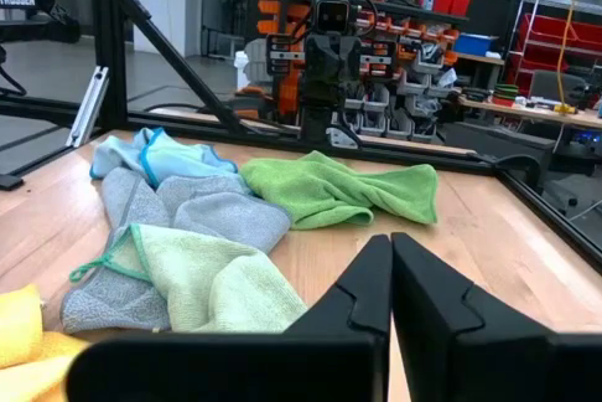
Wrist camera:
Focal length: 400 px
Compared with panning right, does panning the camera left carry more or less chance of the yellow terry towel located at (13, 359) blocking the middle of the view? more
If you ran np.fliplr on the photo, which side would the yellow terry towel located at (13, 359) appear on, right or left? right
